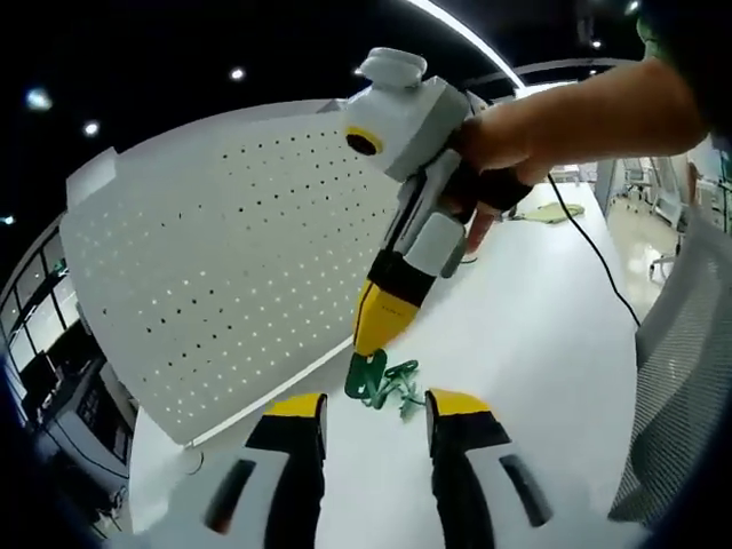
> Please tell me the depth of the white worktop at 536,342 as seen from the camera. Report lengths in millimeters. Roughly is fine. Number only.
250
> Estimate how far from the lens the surface at 527,440 is. Report lengths in millimeters. Roughly is fine. Number only.
147
> What depth does the camera see the white pegboard mounting plate at 217,275 at in millimeters? Roughly is fine. Number only.
254
